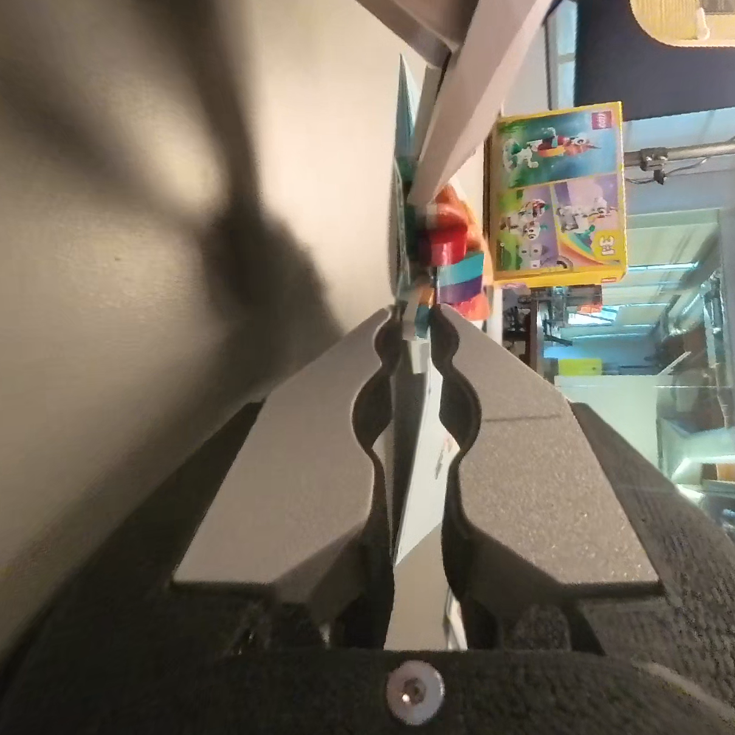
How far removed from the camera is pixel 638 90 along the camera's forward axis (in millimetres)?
1847

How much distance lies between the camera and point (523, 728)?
4.7 centimetres

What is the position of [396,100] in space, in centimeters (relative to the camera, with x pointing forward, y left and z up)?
(23.6, -1.6, 13.2)

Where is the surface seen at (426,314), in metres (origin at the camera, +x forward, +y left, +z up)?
(0.140, -0.018, 0.016)

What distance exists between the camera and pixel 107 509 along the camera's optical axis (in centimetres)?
9.0

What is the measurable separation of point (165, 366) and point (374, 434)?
0.145ft

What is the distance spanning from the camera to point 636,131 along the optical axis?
13.966 ft

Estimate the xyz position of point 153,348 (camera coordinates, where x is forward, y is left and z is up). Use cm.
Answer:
(9.8, 4.0, 0.4)

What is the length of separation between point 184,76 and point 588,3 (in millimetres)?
2025

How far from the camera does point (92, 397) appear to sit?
0.284 feet

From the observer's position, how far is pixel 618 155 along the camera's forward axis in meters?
0.487

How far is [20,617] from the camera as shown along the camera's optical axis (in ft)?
0.252

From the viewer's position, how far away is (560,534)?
0.068 metres

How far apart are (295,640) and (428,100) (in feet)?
0.468

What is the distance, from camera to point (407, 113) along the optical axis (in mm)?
241
